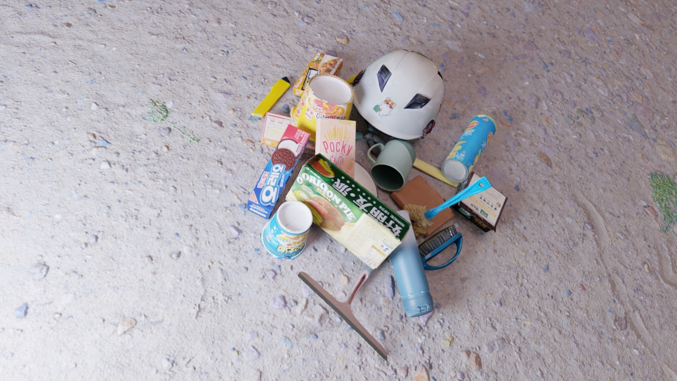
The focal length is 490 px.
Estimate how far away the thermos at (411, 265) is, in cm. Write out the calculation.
Edges: (409, 227), (431, 311)
True span across the view ≈ 18.3 cm
Span in the image = √((431 − 409)² + (311 − 227)²) = 87 px
Distance from the camera = focal length × true span / span in the image = 490 × 18.3 / 87 = 103.1 cm
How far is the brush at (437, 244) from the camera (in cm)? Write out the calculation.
Edges: (422, 261), (462, 236)
True span across the view ≈ 10.6 cm
Span in the image = √((462 − 422)² + (261 − 236)²) = 47 px
Distance from the camera = focal length × true span / span in the image = 490 × 10.6 / 47 = 110.5 cm
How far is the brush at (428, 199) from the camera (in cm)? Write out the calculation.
Edges: (404, 185), (439, 227)
True span across the view ≈ 11.7 cm
Span in the image = √((439 − 404)² + (227 − 185)²) = 55 px
Distance from the camera = focal length × true span / span in the image = 490 × 11.7 / 55 = 104.2 cm
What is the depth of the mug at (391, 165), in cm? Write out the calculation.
Edges: (392, 139), (392, 191)
True span across the view ≈ 12.3 cm
Span in the image = 191 − 139 = 52 px
Distance from the camera = focal length × true span / span in the image = 490 × 12.3 / 52 = 115.9 cm
